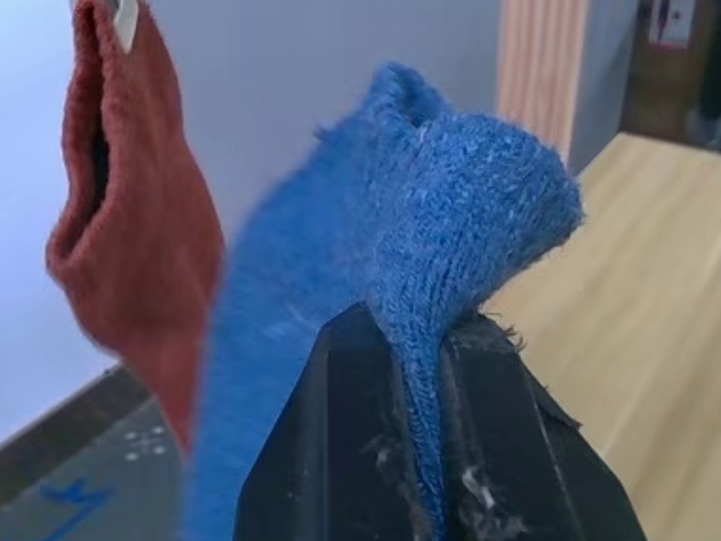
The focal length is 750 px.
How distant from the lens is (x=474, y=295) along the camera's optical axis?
8.4 centimetres

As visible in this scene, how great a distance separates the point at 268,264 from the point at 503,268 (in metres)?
0.054

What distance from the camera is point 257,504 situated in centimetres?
6.6

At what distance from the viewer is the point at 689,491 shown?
0.276 metres

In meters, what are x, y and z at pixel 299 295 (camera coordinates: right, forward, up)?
(-0.010, 0.116, -0.004)

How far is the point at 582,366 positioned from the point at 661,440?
0.155ft

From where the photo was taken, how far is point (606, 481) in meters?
0.069

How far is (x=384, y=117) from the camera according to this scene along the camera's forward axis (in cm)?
10.9

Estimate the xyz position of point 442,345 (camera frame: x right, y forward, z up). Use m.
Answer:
(0.008, 0.078, -0.008)

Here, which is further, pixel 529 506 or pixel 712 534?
pixel 712 534

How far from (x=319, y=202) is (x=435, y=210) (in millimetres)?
42

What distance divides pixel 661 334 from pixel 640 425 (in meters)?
0.058

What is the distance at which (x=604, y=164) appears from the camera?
478mm

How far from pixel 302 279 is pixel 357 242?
0.061ft

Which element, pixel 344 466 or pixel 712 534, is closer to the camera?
pixel 344 466

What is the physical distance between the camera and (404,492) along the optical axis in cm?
6.2

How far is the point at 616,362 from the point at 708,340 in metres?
0.047

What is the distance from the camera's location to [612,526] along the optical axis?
6.5 centimetres

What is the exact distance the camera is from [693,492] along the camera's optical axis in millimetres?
276

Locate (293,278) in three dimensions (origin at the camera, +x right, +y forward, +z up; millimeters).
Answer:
(-11, 121, -1)
